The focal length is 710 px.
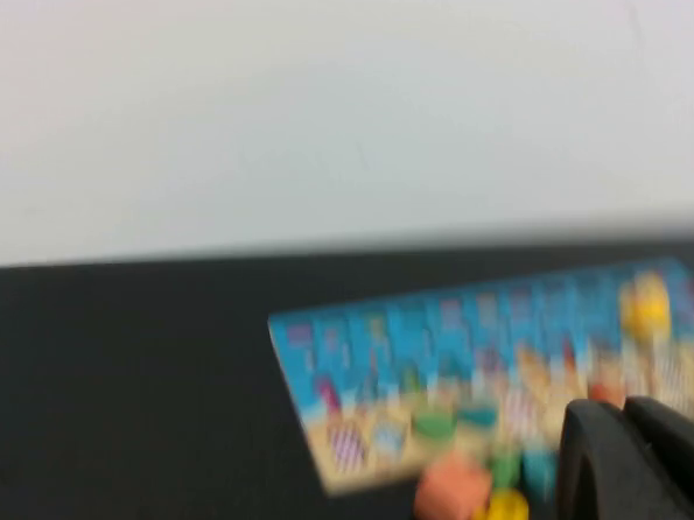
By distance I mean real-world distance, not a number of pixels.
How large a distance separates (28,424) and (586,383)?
43.3 centimetres

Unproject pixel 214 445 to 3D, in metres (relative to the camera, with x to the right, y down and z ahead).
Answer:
(-0.096, 0.134, 0.512)

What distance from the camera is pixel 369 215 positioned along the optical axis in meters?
0.743

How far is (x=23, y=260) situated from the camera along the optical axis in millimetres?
678

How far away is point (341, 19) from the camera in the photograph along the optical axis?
2.056 ft

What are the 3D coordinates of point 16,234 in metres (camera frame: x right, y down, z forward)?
(-0.304, -0.023, 0.660)

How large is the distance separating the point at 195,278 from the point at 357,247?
0.559 feet

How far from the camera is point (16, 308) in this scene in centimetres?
61.7

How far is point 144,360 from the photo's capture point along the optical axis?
22.67 inches

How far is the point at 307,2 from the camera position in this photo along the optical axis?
0.613 metres

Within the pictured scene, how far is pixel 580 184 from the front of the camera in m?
0.793

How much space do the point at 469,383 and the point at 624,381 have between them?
13.3cm

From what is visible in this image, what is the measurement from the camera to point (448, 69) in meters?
0.677

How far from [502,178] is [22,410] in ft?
1.668

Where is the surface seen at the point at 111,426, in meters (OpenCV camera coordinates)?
(-0.172, 0.121, 0.519)

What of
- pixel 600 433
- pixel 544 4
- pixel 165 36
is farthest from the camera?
pixel 544 4

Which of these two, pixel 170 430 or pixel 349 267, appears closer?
pixel 170 430

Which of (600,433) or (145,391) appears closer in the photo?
(600,433)

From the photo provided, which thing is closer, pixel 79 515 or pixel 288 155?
pixel 79 515

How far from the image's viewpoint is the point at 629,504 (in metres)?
0.081

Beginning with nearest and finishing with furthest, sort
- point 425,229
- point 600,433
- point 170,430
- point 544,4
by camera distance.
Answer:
point 600,433
point 170,430
point 544,4
point 425,229

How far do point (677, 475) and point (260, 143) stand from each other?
1.992 ft

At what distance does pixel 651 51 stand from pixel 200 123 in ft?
1.484
